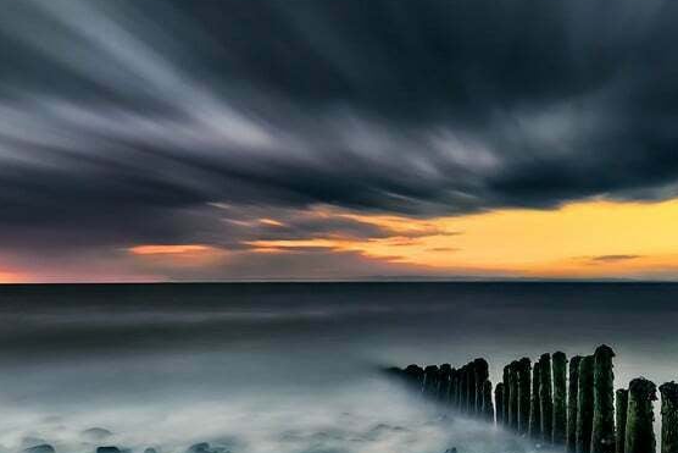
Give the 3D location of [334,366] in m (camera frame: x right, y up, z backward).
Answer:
(-0.11, -4.80, -21.96)

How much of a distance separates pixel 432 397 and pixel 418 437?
3798 millimetres

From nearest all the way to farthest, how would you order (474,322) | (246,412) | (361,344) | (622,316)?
(246,412), (361,344), (474,322), (622,316)

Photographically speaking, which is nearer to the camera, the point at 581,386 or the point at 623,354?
the point at 581,386

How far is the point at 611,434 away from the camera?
816cm

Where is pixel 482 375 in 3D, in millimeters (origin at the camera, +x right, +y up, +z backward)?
(2722, -2830, -12118)

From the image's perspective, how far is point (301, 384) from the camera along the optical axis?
1850 centimetres

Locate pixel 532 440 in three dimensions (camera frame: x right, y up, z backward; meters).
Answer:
(2.93, -3.24, -9.70)

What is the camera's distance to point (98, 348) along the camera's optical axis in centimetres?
2871

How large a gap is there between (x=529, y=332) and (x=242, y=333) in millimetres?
15918

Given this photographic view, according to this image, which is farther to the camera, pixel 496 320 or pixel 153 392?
pixel 496 320

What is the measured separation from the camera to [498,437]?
33.7ft

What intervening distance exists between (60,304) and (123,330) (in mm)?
42093

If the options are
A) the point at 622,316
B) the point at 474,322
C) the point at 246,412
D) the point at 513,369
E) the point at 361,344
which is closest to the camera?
the point at 513,369

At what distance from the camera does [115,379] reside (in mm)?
19850

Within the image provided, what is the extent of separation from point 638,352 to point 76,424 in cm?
2232

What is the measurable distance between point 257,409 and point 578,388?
26.1 ft

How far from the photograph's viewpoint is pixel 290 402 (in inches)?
610

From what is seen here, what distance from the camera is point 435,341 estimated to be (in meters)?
29.9

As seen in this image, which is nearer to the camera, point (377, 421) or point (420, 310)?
point (377, 421)

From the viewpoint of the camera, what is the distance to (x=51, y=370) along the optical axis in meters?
21.8

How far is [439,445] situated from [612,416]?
267 centimetres

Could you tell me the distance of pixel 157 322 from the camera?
144ft
